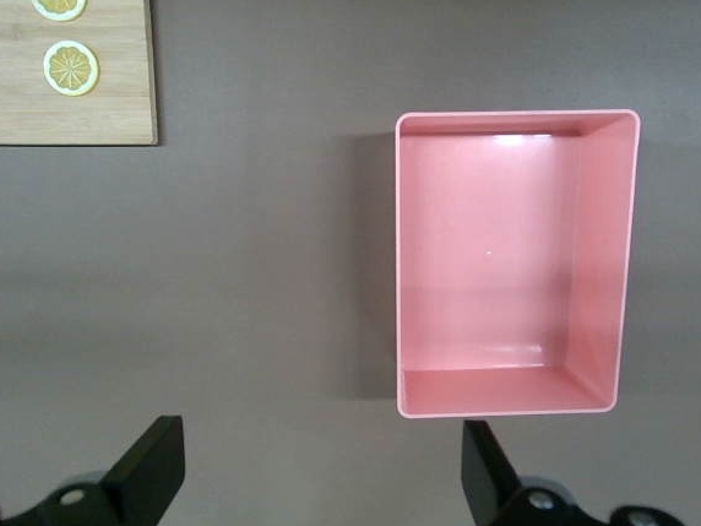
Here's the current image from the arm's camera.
**Would you say point (269, 519) lies more than 14 inches from where the camera is?**
Yes

**What distance separates point (601, 370) from the camera?**
20.9 inches

**From where this photo was taken, how far away is point (20, 456)?**
25.0 inches

**What's the distance to point (590, 179) from the camera position?**
21.4 inches

**From this vantage point, how far off is point (313, 27)?**
21.0 inches

**Let me know the depth of point (87, 198).**
22.5 inches

**How far back from the lens is point (97, 76)?**
20.9 inches

